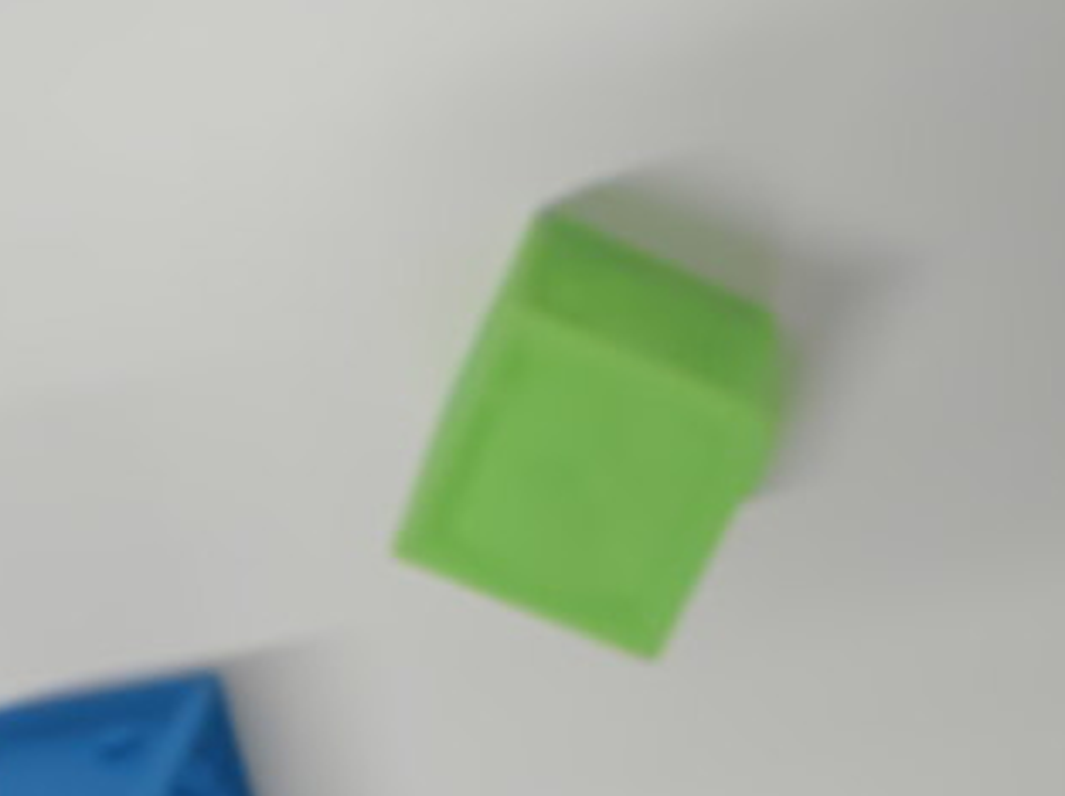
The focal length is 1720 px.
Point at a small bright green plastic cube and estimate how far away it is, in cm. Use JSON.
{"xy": [607, 440], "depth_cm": 30.6}
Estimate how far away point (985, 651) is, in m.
0.376
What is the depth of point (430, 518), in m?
0.311
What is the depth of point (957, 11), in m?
0.337
